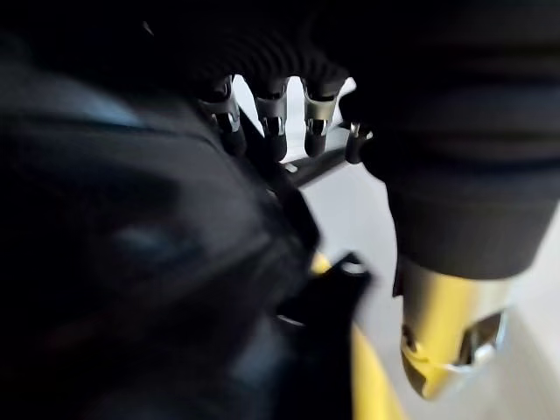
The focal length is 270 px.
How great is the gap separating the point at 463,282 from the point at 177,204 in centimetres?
14.2

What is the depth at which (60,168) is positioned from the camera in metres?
0.102

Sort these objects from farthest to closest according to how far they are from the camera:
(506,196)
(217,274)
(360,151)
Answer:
(217,274)
(360,151)
(506,196)

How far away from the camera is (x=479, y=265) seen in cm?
7.5

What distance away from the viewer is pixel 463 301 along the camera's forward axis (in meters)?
0.088

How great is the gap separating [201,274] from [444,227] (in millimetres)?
123

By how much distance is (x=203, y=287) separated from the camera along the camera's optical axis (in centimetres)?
15.0

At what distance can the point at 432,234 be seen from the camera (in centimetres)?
7.3

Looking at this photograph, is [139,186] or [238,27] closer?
[238,27]

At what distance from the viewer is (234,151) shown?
0.151 metres

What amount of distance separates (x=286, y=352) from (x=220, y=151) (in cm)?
14.7

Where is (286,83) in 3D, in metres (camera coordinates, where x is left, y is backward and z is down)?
(0.000, -0.140, -0.072)

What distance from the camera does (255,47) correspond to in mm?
69

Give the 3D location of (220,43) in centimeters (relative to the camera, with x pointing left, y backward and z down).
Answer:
(1.7, -7.0, -4.6)

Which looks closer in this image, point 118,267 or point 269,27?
point 269,27

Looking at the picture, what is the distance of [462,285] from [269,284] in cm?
11.9

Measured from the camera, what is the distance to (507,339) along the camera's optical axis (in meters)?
0.580

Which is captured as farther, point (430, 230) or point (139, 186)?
point (139, 186)

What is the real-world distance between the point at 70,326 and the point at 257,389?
86mm

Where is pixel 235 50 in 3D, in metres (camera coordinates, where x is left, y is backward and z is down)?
(0.013, -0.071, -0.045)

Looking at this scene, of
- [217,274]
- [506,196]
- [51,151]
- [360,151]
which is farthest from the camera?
[217,274]

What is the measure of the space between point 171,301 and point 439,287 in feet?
0.383

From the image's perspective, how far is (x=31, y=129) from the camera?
4.01 inches
